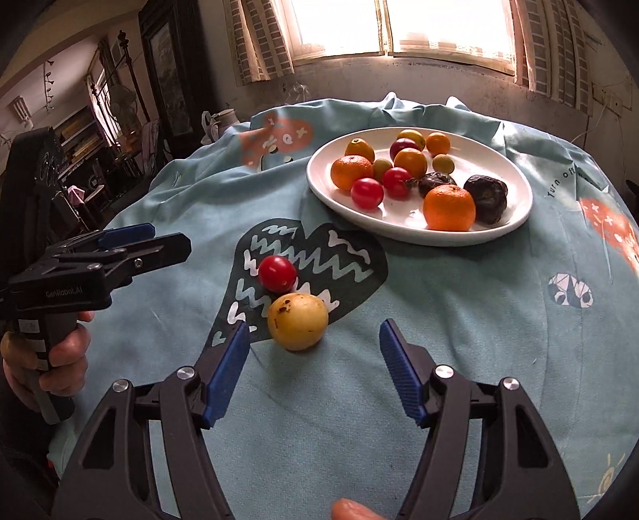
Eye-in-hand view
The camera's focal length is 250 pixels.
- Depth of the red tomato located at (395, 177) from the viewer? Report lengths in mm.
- 221 millimetres
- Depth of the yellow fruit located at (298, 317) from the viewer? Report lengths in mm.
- 136 millimetres
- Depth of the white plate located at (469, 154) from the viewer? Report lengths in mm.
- 268 millimetres
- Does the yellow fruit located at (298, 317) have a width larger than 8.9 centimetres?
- no
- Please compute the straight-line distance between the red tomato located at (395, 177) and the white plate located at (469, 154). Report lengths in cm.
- 15.7 centimetres
